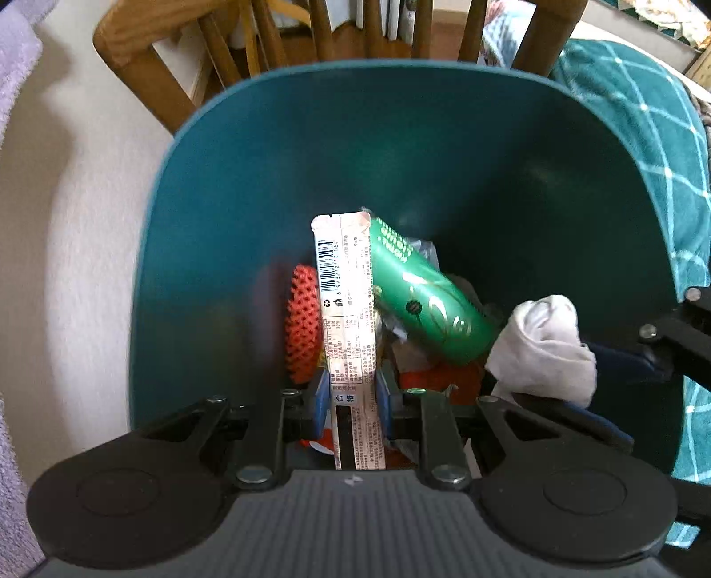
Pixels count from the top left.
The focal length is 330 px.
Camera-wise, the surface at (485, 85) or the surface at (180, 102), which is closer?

surface at (485, 85)

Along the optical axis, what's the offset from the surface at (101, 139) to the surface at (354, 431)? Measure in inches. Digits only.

-14.5

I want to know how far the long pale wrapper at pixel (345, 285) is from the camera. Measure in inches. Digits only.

5.3

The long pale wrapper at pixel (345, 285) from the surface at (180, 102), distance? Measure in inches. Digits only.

11.2

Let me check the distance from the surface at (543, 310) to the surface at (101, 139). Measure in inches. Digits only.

32.1

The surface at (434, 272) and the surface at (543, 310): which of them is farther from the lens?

surface at (434, 272)

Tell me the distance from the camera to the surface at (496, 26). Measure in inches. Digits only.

17.7

